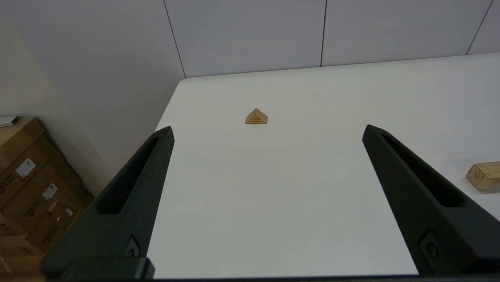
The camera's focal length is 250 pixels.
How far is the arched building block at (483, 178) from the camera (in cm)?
35.3
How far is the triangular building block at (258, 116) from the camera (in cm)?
53.9
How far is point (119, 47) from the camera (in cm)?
69.4
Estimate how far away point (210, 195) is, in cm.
40.5
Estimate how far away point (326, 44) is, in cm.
68.4
